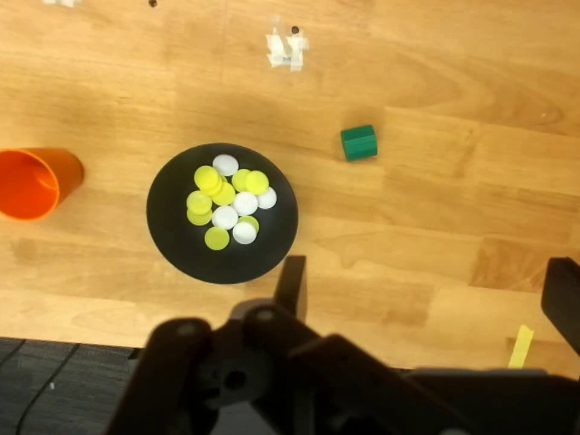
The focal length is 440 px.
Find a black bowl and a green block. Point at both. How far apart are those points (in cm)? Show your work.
Black bowl: pixel (171, 238), depth ~ 53.2 cm
Green block: pixel (359, 144), depth ~ 52.4 cm
Offset in the image plane ~ 25.1 cm
Depth offset = 53.2 - 52.4 = 0.8 cm
Total distance = sqrt(offset in the image plane**2 + depth offset**2) = sqrt(25.1**2 + 0.8**2) = 25.1 cm
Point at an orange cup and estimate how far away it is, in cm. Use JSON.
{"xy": [30, 183], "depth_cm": 51.6}
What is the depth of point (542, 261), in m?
0.637
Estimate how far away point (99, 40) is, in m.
0.500
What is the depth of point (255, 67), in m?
0.524
